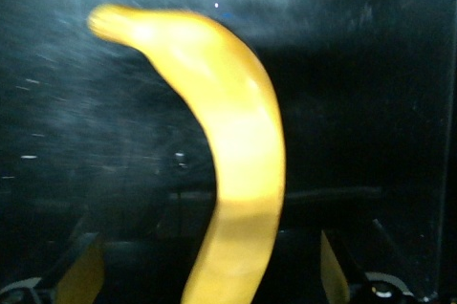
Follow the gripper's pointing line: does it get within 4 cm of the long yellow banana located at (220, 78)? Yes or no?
no

